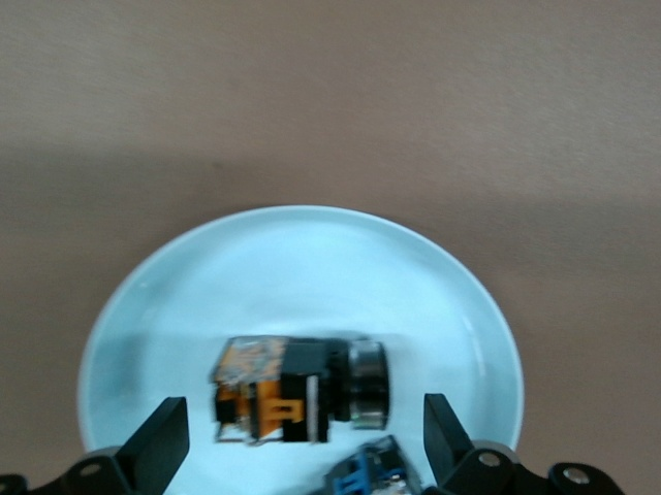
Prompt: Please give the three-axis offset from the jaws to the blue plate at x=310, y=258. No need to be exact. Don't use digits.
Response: zero centimetres right, six centimetres up and one centimetre forward

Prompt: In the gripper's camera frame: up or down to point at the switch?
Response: up

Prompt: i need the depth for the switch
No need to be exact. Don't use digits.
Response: fourteen centimetres

